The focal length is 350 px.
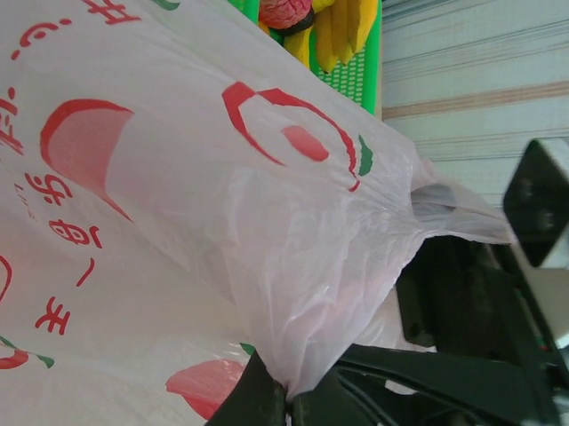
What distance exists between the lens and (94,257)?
0.425 ft

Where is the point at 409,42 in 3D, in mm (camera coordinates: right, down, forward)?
(291, -383, 779)

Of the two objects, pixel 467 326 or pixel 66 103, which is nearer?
pixel 66 103

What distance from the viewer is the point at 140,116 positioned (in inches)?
3.88

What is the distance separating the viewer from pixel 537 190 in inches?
5.26

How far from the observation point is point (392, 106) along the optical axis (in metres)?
0.813

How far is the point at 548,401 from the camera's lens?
4.78 inches

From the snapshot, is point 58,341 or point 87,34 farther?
point 58,341

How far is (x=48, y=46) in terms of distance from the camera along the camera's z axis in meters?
0.105

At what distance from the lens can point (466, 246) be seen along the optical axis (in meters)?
0.179

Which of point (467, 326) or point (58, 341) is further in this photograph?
point (467, 326)

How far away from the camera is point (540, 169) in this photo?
131mm

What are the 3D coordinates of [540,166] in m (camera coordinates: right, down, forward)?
(0.100, -0.017, 0.132)

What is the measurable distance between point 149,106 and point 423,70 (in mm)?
806

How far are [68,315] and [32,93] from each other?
0.277 ft

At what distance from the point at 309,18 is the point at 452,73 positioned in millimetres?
449

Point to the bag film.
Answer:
(293,355)
